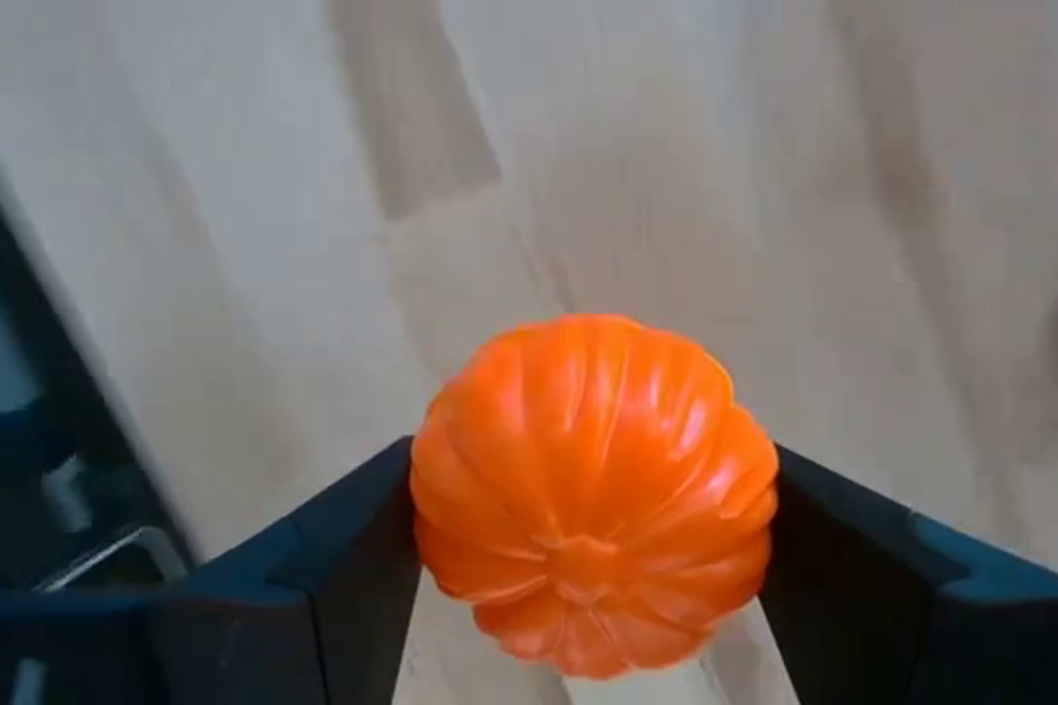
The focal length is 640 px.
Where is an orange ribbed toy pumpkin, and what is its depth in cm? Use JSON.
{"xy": [588, 488], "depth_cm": 7.7}
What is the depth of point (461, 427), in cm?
8.1
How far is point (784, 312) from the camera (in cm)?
16.2
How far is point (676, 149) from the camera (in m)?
0.16
